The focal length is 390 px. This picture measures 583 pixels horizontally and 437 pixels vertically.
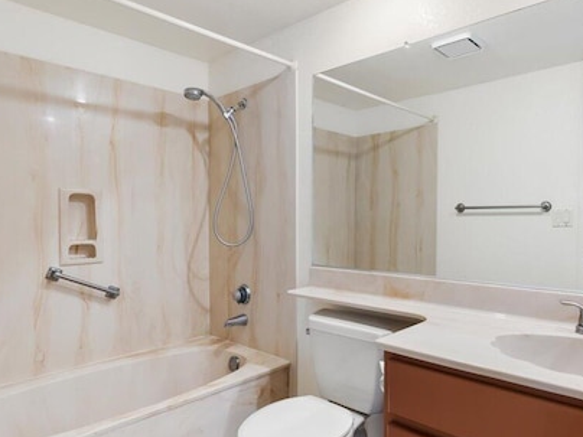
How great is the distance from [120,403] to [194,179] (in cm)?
135

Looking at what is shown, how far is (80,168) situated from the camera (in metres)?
2.21

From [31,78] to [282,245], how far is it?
1.49 metres

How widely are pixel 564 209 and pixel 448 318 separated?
1.79 ft

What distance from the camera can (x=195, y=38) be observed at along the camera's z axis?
233 centimetres

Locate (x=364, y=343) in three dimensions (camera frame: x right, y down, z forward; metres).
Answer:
(0.29, 0.49, 1.52)

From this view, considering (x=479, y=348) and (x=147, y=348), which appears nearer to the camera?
(x=479, y=348)

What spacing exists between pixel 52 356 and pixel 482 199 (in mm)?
2214

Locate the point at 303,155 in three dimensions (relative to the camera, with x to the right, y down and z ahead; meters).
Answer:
(0.08, -0.34, 2.08)

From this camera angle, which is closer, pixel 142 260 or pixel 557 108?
pixel 557 108

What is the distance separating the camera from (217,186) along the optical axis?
2630 mm

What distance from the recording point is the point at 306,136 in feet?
6.77

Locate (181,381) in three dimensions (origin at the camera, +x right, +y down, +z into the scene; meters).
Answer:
(-0.64, 0.96, 2.39)

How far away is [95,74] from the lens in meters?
2.27

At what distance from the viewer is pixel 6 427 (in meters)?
1.89

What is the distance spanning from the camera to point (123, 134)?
2353 millimetres

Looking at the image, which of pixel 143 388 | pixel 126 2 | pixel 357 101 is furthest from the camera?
pixel 143 388

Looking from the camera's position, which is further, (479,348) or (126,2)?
(126,2)

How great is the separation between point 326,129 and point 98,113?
126 cm

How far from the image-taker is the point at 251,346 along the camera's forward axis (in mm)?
2369

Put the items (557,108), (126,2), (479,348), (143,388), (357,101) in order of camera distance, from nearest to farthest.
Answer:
(479,348) → (557,108) → (126,2) → (357,101) → (143,388)

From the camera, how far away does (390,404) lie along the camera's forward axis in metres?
1.10

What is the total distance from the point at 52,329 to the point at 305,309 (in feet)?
4.24
